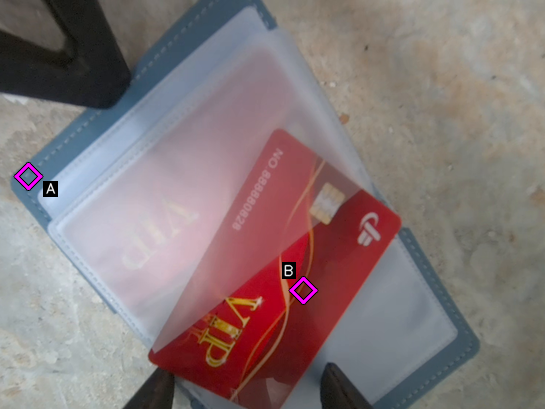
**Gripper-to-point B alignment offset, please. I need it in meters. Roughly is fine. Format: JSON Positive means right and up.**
{"right_m": 0.02, "up_m": 0.03}

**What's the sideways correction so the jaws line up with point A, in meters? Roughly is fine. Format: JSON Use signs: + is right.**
{"right_m": -0.08}

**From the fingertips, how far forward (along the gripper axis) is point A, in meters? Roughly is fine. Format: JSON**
{"answer_m": 0.03}

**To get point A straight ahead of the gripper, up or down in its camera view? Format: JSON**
{"answer": "up"}

